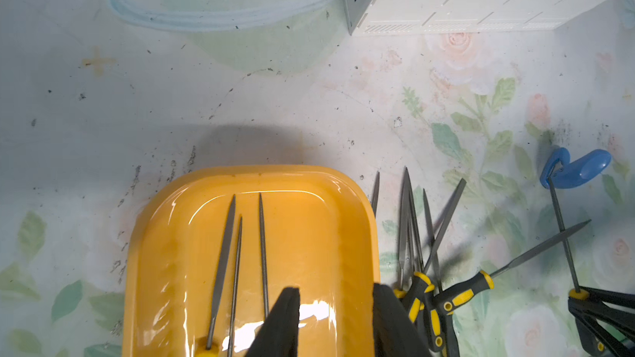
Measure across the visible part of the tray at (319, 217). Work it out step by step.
Actual size: about 16.5 cm
Edges: (128, 261), (378, 260)
Size in the image = sqrt((378 - 128)^2 + (261 - 260)^2) = 250 px
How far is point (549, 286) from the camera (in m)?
0.327
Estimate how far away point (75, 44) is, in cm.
21.9
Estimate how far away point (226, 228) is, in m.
0.229
